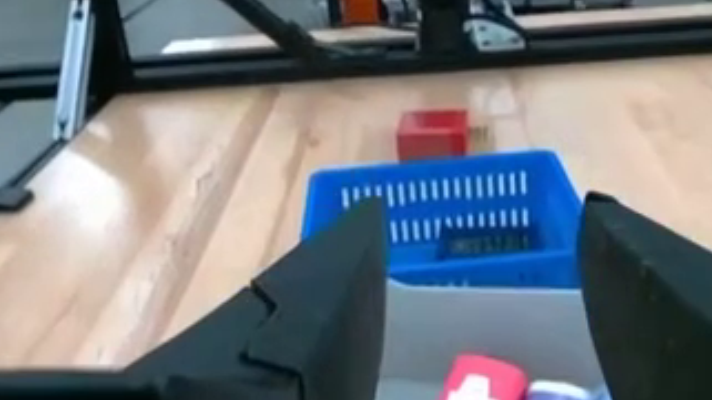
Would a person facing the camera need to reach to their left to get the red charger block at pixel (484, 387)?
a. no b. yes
b
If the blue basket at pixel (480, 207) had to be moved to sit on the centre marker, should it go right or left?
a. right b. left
b
